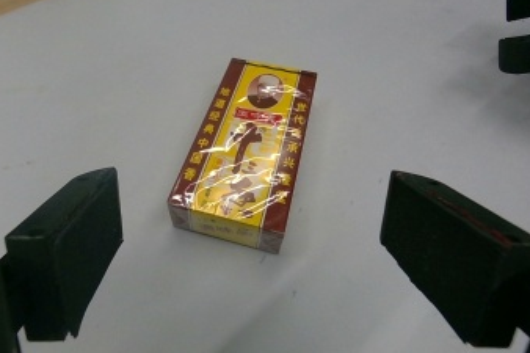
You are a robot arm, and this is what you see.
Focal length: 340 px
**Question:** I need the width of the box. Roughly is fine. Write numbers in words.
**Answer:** Fifty-eight millimetres

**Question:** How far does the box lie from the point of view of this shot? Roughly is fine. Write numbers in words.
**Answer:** One hundred sixty-eight millimetres

